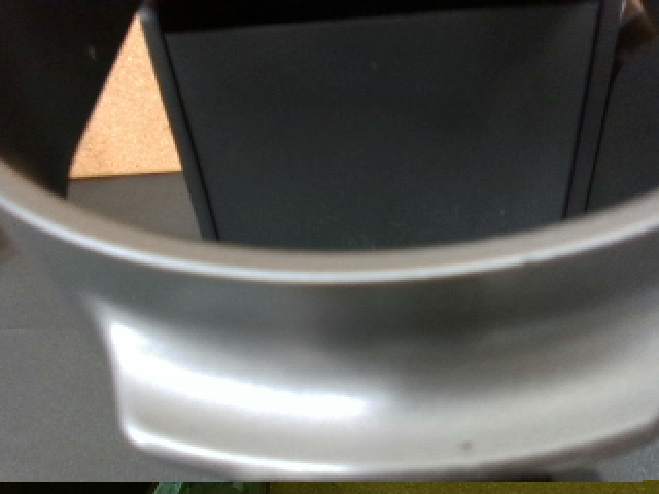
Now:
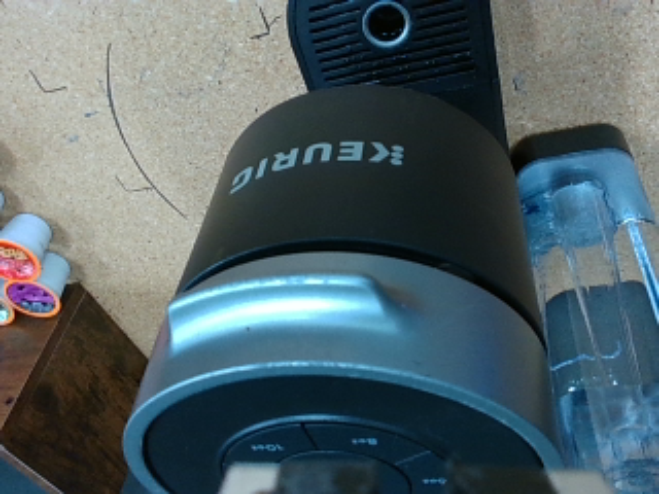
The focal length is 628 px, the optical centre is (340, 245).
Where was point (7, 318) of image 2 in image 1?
out of view
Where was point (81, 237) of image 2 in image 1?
out of view
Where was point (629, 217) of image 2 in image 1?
out of view
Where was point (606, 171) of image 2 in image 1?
out of view
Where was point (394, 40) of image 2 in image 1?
out of view
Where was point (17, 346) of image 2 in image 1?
out of view
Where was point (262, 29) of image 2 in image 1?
out of view
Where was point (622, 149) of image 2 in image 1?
out of view
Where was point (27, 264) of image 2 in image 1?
out of view
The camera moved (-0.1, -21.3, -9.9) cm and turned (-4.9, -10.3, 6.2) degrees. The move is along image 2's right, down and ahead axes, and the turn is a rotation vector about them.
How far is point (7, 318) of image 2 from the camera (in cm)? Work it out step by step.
In image 1: out of view, so can't triangulate
Depth ≈ 60.0 cm
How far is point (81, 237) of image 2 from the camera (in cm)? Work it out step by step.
In image 1: out of view, so can't triangulate
Depth ≈ 57.4 cm
